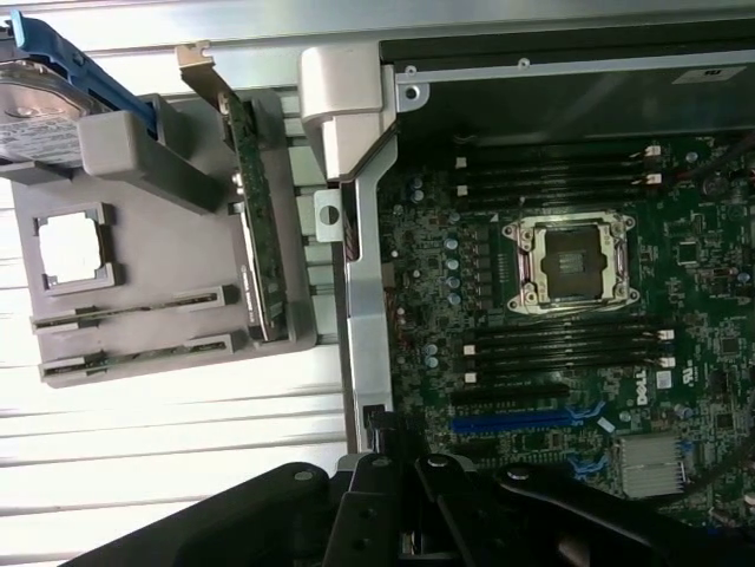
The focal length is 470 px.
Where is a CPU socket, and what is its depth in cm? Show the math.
Position in the image: (572, 254)
Opposite edges: (518, 266), (626, 259)
Size in pixels = sqrt((626 - 518)^2 + (266 - 259)^2) = 108 px
Physical size: about 8.4 cm
Depth = focal length * physical size / size in pixels = 470 * 8.4 / 108 = 36.6 cm
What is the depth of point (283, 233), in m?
0.364
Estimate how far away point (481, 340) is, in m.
0.352
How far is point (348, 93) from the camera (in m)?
0.202
